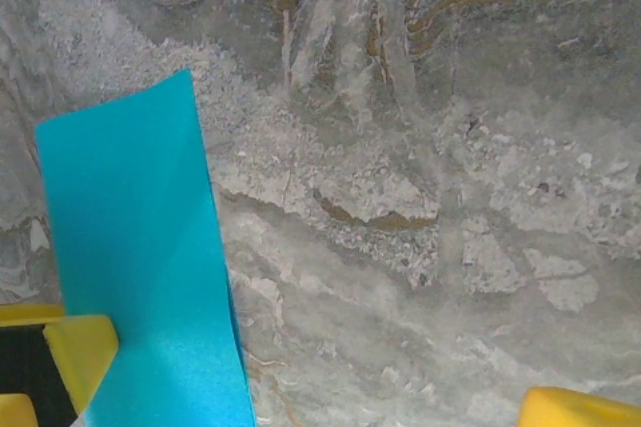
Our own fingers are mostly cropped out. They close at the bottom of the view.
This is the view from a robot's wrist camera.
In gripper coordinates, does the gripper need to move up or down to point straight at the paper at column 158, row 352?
Down
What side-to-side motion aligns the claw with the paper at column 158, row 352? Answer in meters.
Left: 0.049 metres
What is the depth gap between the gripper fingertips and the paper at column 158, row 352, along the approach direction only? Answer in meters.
Approximately 0.104 metres
